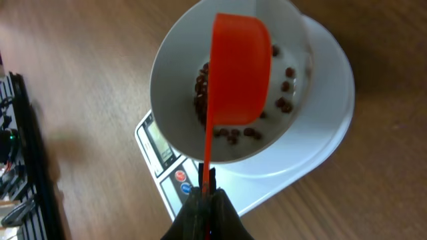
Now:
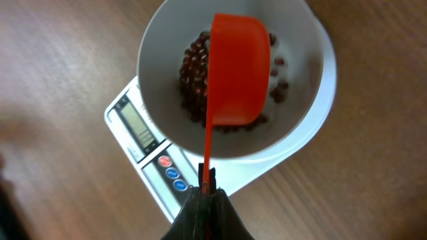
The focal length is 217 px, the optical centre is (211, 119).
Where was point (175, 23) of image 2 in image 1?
[186, 42]
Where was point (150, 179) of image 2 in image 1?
[166, 193]
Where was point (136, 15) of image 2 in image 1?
hidden
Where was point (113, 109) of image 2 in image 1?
[142, 126]
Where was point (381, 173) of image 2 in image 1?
out of view
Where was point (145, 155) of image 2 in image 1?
[164, 169]
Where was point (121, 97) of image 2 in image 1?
[148, 115]
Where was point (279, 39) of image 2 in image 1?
[284, 49]
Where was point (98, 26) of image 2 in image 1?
[139, 58]
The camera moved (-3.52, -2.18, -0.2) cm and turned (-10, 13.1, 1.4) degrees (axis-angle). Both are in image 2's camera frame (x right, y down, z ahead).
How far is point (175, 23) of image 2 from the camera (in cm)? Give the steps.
In image 1: (186, 42)
Lens distortion: small
Without the rotation = (186, 42) rotated by (10, -13.1, -1.4) degrees = (126, -9)
Parallax in x = 126 - 175 = -49 px
Pixels from centre = 126 - 211 = -85 px
Depth = (focal length × move right - pixels from centre × move ahead) / parallax = (217 × (-3.52) - (-85) × (-0.2)) / (-49) = (-763.84 - 17) / (-49) = -780.84 / (-49) = 15.9 cm
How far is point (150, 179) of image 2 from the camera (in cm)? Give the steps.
In image 1: (166, 193)
Lens distortion: small
Without the rotation = (166, 193) rotated by (10, -13.1, -1.4) degrees = (115, 158)
Parallax in x = 115 - 150 = -35 px
Pixels from centre = 115 - 211 = -96 px
Depth = (focal length × move right - pixels from centre × move ahead) / parallax = (217 × (-3.52) - (-96) × (-0.2)) / (-35) = (-763.84 - 19.2) / (-35) = -783.04 / (-35) = 22.4 cm
